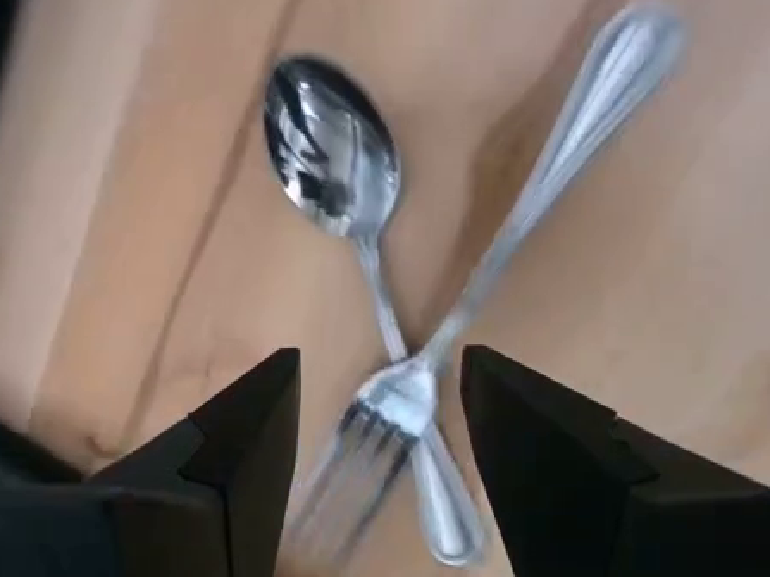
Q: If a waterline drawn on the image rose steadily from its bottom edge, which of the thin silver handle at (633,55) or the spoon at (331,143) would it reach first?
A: the spoon
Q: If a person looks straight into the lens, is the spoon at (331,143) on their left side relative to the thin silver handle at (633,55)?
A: no
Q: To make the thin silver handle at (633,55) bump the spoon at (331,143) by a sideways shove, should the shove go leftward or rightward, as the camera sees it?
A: leftward
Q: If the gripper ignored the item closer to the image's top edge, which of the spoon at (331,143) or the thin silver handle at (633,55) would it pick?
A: the spoon
